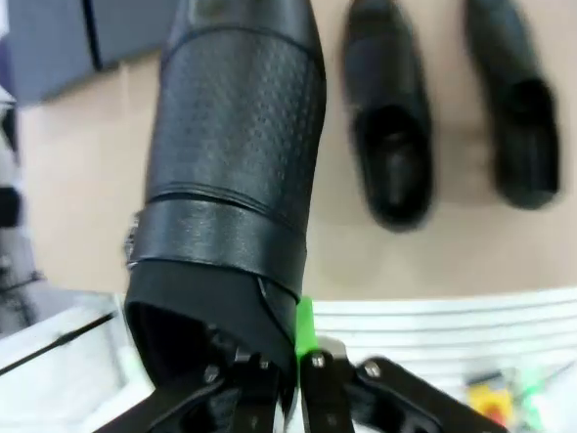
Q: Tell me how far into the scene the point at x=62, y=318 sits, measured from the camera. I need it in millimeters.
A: 1679 mm.
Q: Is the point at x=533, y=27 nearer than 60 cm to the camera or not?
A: Yes.
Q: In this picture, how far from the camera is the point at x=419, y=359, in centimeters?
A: 54.2 cm.
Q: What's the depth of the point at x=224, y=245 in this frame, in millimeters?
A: 102 mm.
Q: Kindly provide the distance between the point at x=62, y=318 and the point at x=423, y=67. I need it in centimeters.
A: 209.5 cm.
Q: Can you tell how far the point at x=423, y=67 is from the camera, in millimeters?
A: 354 mm.
